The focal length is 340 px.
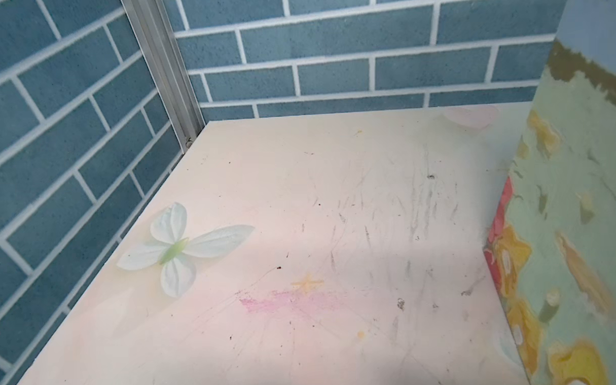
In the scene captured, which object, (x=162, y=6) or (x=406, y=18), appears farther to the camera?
(x=162, y=6)

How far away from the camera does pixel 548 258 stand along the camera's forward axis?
0.526 ft

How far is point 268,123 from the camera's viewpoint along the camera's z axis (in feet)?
1.471

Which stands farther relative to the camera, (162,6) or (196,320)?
(162,6)

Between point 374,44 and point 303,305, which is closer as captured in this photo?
point 303,305

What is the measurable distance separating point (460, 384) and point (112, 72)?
0.431 meters

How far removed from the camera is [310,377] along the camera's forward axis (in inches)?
7.32

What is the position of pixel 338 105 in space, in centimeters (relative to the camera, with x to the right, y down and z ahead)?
(3.8, -9.9, 46.4)

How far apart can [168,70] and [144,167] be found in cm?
11.8

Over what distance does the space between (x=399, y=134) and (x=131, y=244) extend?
0.287 m

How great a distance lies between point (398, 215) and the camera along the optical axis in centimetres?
28.1

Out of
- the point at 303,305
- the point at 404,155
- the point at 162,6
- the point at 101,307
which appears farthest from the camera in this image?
the point at 162,6

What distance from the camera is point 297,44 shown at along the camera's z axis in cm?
43.7

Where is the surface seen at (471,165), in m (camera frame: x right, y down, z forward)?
(0.145, -0.019, 0.318)

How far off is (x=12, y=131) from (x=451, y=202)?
0.363 metres

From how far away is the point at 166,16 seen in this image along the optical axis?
0.449 meters

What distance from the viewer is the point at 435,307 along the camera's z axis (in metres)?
0.211

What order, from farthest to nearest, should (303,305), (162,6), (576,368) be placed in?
(162,6) → (303,305) → (576,368)

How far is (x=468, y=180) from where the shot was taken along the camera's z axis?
302 mm

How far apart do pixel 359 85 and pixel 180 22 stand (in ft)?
0.761

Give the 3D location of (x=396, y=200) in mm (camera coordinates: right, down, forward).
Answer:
(75, 9, 296)

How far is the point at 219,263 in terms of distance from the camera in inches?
10.69

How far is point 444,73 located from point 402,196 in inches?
7.29
